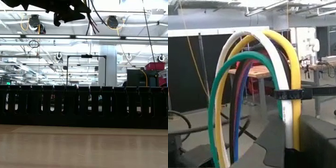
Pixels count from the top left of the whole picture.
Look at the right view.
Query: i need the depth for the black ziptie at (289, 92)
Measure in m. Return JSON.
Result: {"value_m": 0.09}
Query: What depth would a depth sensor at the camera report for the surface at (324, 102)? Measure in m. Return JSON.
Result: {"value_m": 4.44}
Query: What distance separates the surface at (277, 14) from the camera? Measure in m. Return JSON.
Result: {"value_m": 5.71}
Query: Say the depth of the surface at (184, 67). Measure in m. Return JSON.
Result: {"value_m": 4.62}
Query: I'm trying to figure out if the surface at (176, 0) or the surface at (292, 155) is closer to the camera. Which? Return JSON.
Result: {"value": "surface at (292, 155)"}
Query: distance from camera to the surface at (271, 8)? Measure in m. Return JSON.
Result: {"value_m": 5.59}
